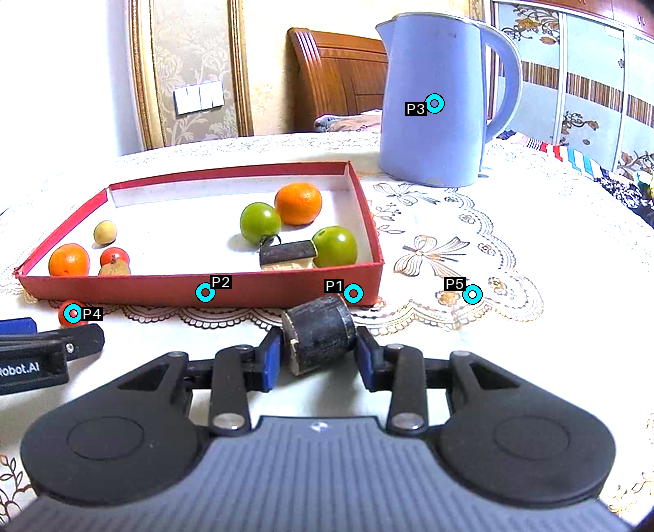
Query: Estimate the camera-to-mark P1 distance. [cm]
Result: 18.5
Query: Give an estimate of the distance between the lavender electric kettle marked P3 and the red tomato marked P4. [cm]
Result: 41.9
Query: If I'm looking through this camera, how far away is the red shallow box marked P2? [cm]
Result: 18.0
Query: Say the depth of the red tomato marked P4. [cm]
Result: 16.3
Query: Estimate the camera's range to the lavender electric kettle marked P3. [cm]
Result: 31.7
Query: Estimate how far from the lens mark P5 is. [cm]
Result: 19.4
